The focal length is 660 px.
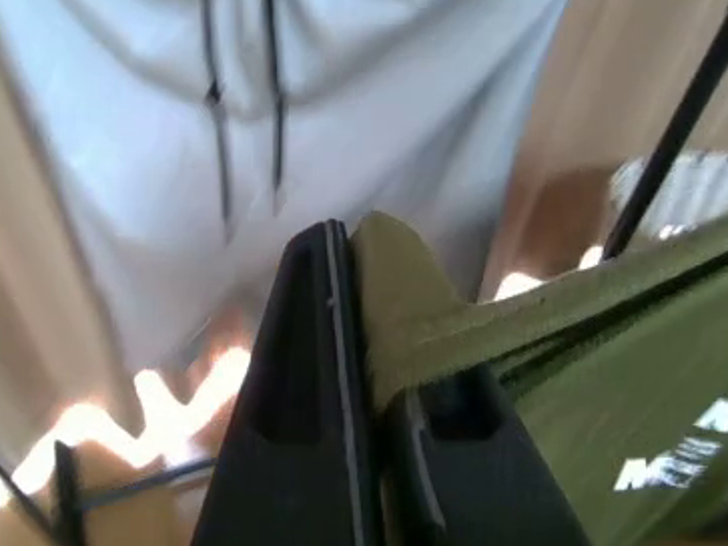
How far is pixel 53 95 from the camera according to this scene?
47.2 centimetres

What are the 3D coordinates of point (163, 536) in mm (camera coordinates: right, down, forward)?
(-300, 392, 944)

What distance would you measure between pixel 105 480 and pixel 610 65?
0.929 metres

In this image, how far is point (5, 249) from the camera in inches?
26.74

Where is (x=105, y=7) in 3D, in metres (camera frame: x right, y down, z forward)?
(-0.175, -0.180, 0.425)

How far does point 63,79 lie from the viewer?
1.523 ft

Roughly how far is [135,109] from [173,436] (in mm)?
694

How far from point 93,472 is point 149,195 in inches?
25.47

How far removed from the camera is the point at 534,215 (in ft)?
3.381

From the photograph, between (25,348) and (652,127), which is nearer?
(25,348)

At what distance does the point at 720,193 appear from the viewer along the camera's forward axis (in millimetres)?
931

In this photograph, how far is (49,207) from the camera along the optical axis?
67.9 cm

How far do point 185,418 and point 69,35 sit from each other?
28.76 inches

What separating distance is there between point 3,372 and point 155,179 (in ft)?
1.552

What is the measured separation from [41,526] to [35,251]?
1.385 feet

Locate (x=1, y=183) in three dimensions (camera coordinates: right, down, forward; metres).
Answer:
(-0.368, -0.091, 0.627)

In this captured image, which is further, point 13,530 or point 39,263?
point 13,530

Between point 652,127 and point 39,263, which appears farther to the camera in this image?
point 652,127

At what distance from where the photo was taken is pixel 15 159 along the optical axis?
61.6 cm

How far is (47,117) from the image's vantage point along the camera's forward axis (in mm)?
482

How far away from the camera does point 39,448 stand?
97.9 centimetres
